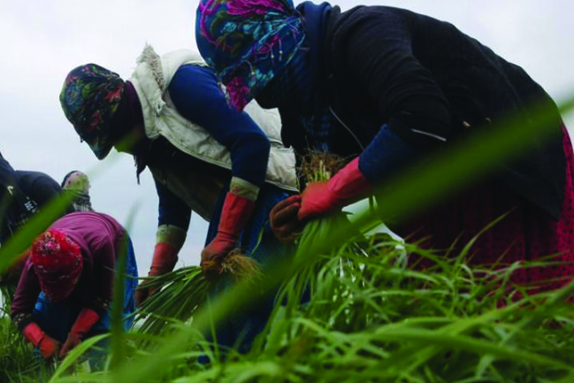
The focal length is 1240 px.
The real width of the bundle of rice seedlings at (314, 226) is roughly 0.1 m.
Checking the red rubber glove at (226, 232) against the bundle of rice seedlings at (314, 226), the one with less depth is the bundle of rice seedlings.
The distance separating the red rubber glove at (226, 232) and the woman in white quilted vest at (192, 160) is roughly 0.4 m.
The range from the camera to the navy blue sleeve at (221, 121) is 3.6 m.
